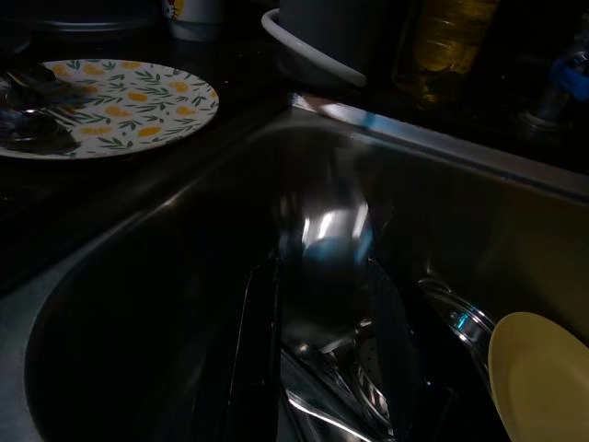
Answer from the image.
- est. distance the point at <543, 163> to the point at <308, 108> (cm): 24.2
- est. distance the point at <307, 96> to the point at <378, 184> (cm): 12.6
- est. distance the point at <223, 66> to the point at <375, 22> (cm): 17.0
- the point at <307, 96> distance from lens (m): 0.409
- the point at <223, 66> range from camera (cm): 41.3
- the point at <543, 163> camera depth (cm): 34.7
